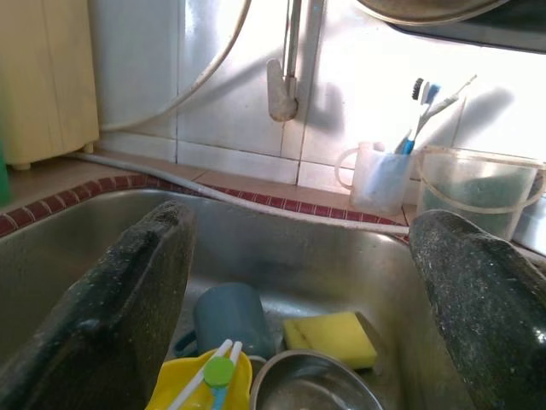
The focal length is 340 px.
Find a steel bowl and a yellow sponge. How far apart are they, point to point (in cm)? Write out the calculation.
Steel bowl: at (310, 389), depth ≈ 33.1 cm
Yellow sponge: at (328, 338), depth ≈ 39.7 cm
Offset across the image ≈ 3.6 cm
Depth offset = 39.7 − 33.1 = 6.6 cm
Straight-line distance = √(offset across the image² + depth offset²) = √(3.6² + 6.6²) = 7.5 cm
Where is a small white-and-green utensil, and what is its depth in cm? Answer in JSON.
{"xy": [218, 369], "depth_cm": 27.9}
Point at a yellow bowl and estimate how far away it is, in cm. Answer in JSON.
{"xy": [198, 390], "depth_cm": 26.5}
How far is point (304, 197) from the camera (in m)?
0.454
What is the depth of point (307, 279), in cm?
44.0
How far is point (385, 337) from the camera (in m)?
0.391
